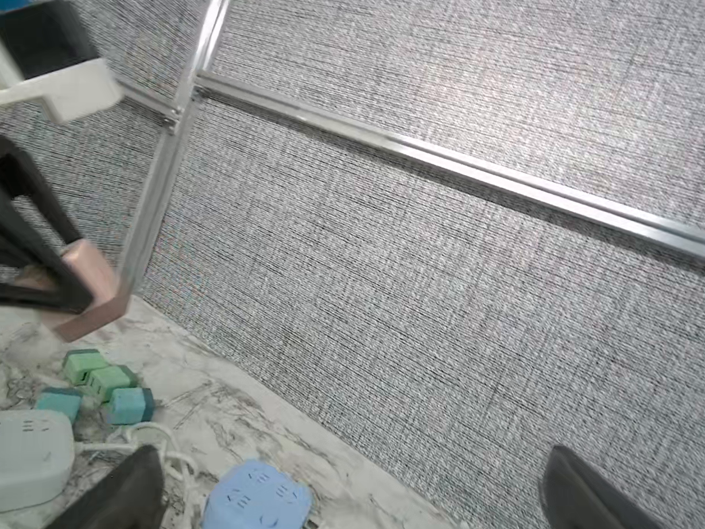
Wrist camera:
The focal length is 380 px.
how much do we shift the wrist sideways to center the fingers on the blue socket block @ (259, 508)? 4.3 in to the left
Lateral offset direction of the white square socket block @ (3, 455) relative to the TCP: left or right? left
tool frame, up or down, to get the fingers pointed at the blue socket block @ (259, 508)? down
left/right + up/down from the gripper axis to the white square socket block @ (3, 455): 13.1 in to the left, then 9.0 in down
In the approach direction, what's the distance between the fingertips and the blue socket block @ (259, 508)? ~7.5 in
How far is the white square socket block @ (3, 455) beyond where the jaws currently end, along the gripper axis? ~6.9 in
